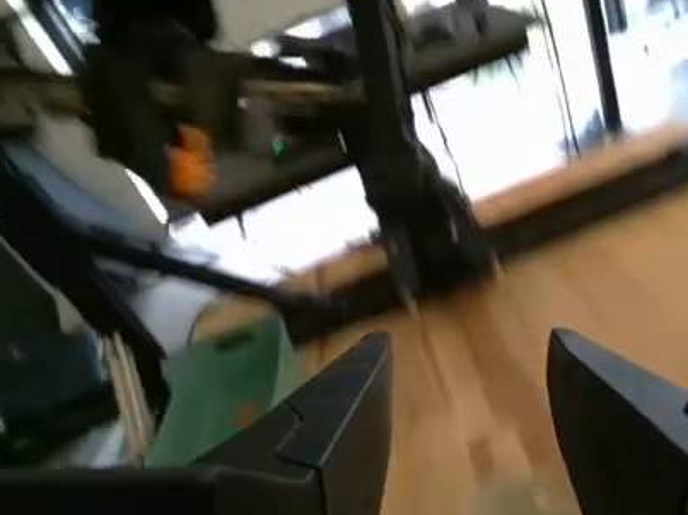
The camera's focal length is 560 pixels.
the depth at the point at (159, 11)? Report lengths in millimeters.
273mm
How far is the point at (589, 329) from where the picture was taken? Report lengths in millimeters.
498mm
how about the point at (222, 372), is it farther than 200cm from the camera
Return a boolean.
false
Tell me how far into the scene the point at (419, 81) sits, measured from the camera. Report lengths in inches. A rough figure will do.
39in
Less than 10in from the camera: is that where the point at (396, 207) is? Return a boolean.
false
